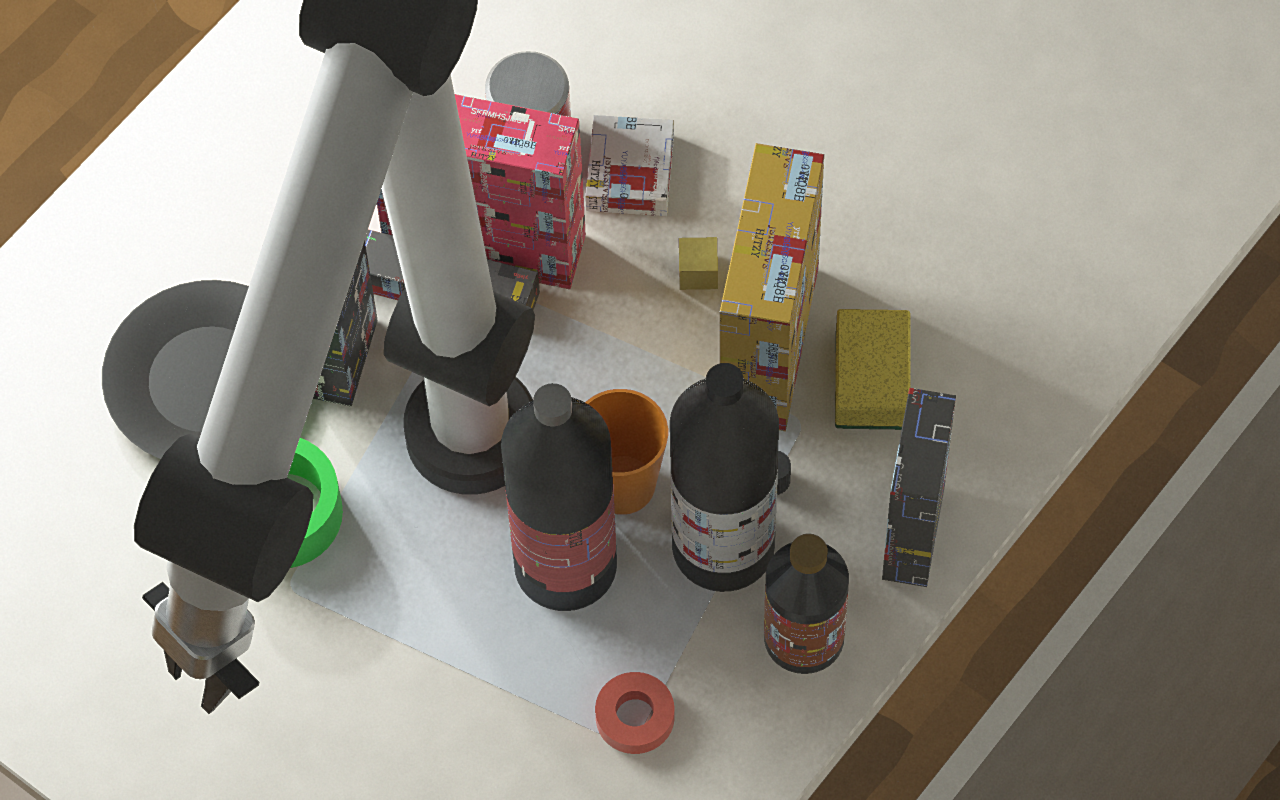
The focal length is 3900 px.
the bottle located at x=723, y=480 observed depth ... 312 cm
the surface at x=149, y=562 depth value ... 333 cm
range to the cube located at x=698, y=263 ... 342 cm
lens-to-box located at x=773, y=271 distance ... 322 cm
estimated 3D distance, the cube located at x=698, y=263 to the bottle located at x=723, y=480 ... 35 cm
